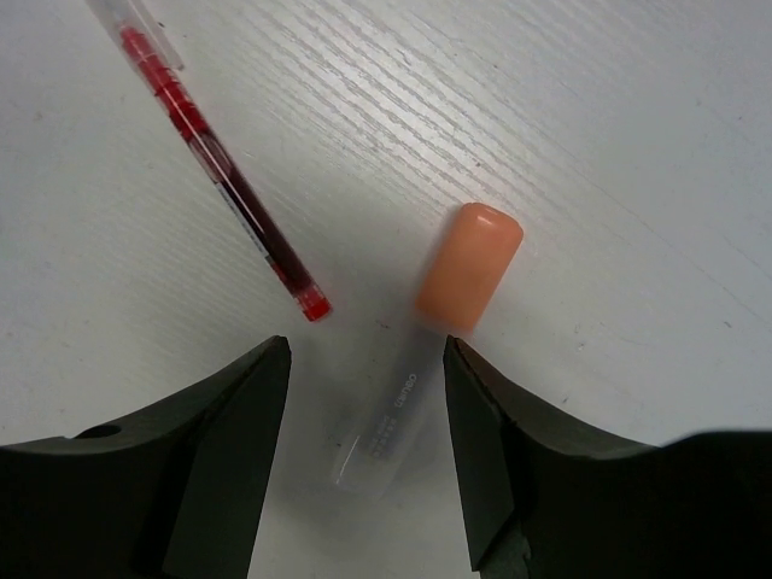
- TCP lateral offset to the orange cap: Right: 0.037 m.
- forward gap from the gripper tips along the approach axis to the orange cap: 0.031 m.
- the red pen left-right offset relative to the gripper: Left: 0.081 m.
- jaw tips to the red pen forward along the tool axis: 0.087 m.
